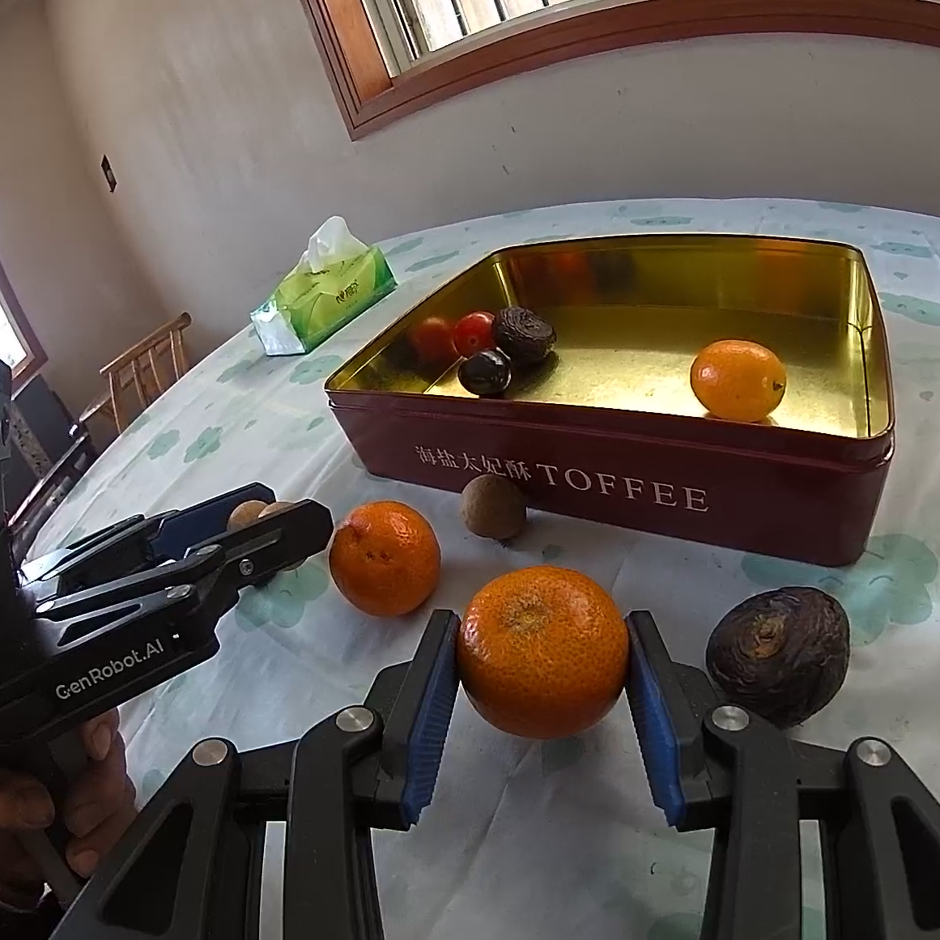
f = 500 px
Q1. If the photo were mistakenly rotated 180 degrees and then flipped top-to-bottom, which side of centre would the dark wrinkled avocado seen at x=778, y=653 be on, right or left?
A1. left

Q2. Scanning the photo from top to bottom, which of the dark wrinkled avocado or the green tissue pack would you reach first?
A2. the green tissue pack

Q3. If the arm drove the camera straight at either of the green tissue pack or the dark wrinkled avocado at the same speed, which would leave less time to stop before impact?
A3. the dark wrinkled avocado

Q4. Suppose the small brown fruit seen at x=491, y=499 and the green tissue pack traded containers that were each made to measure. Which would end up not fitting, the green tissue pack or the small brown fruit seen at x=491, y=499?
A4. the green tissue pack

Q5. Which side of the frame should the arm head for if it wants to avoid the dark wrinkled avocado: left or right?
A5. left

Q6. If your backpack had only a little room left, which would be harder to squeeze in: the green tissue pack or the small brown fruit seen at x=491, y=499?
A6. the green tissue pack

